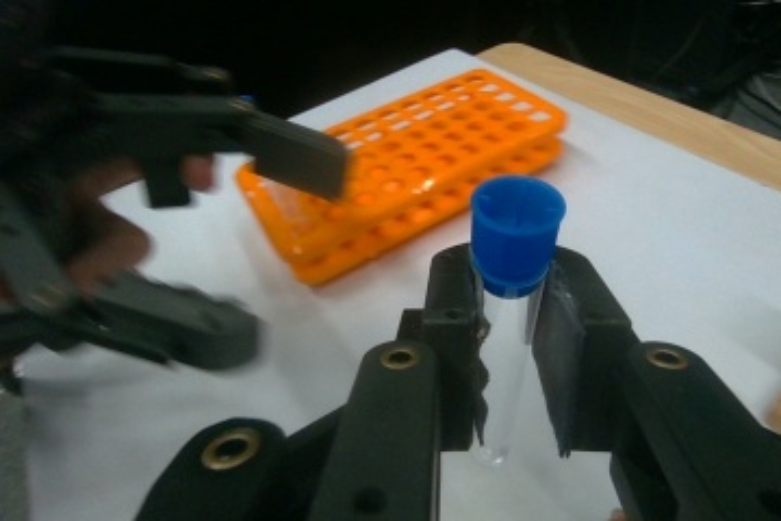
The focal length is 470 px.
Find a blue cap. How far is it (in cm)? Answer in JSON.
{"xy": [519, 205], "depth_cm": 7.4}
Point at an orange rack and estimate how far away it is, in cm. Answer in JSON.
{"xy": [465, 133], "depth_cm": 36.7}
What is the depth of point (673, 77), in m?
1.48
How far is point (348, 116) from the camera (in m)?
0.51
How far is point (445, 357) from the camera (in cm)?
7.4
